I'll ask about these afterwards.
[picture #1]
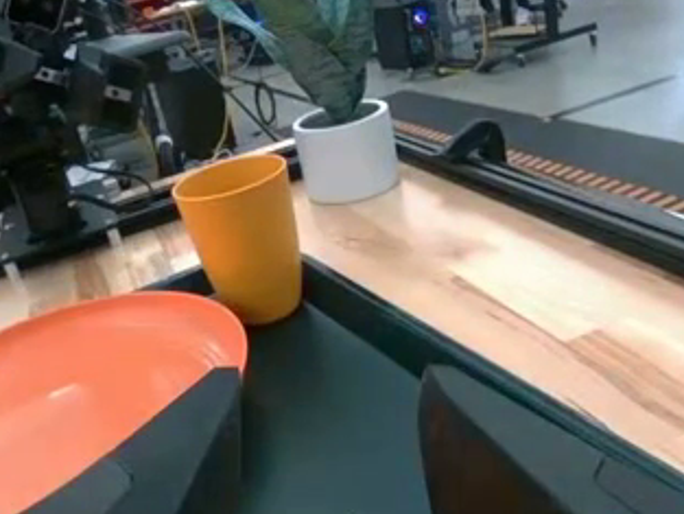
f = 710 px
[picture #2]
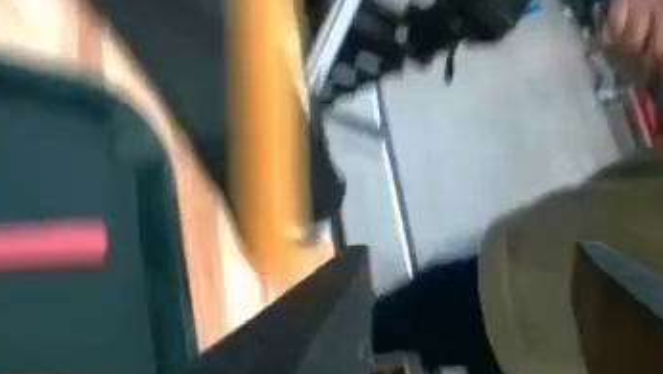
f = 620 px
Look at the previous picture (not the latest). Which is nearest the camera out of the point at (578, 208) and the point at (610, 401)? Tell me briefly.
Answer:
The point at (610, 401).
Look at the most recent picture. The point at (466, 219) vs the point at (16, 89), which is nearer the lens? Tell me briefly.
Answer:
The point at (16, 89) is nearer.
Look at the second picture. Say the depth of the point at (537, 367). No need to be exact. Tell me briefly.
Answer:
Close to 77 centimetres.
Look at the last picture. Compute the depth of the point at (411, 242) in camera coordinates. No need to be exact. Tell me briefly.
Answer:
About 258 centimetres from the camera.
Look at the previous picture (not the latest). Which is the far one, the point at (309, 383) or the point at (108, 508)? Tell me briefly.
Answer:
The point at (309, 383) is further.
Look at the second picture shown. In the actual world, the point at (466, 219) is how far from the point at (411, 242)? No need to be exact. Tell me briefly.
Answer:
I'd say 50 centimetres.
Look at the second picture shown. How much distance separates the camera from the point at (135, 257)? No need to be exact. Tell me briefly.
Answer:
Somewhere near 45 centimetres.
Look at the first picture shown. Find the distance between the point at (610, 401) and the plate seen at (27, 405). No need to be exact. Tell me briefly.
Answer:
approx 35 centimetres
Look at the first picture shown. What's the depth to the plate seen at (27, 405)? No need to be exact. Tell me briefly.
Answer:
I'd estimate 44 centimetres.
